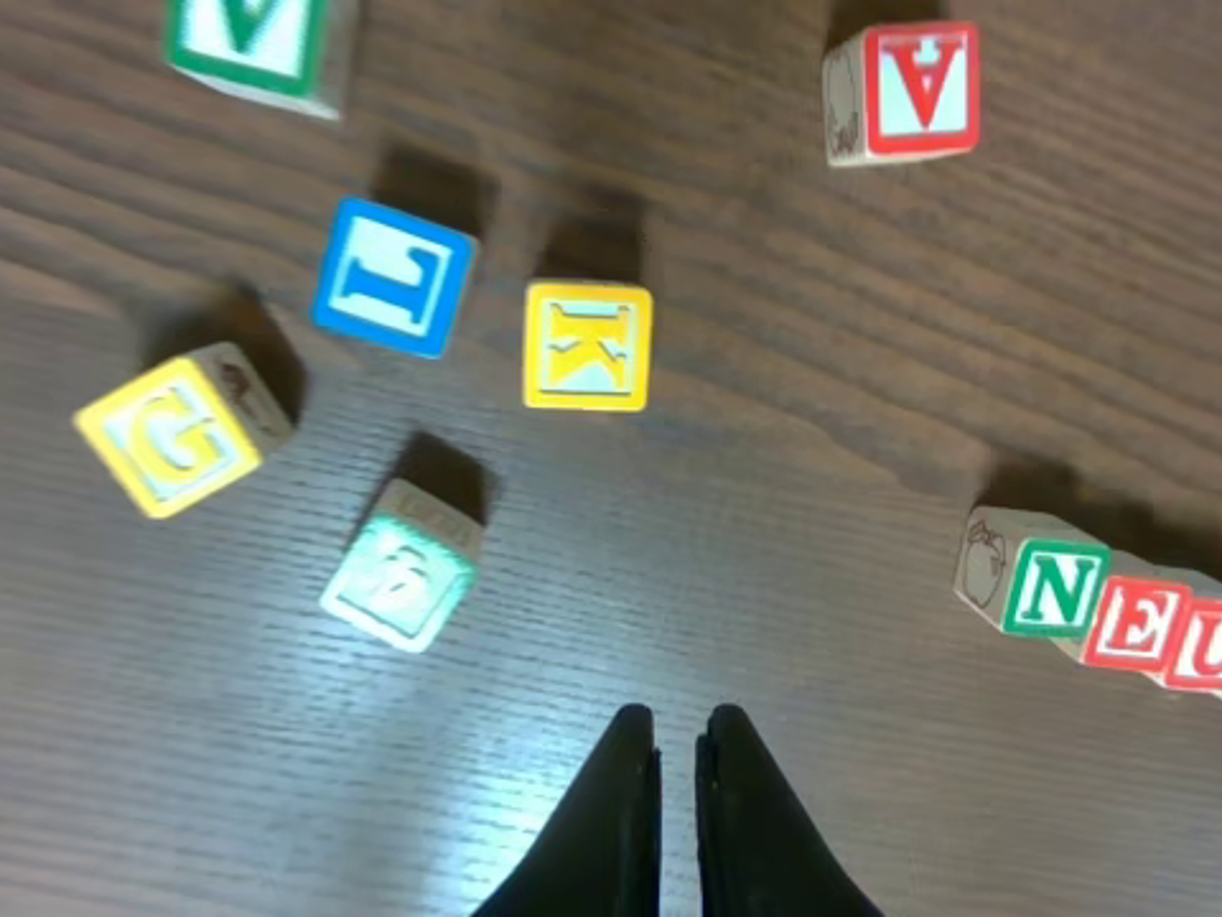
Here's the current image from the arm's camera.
(1) Judging by the image, how wide do you think the yellow cube seen at (589, 342) is? Use m. No need to be exact. Just the number.
Solution: 0.03
(2) distance camera the yellow cube seen at (589, 342)
Use m. No need to be exact. Just the number.
Solution: 0.20
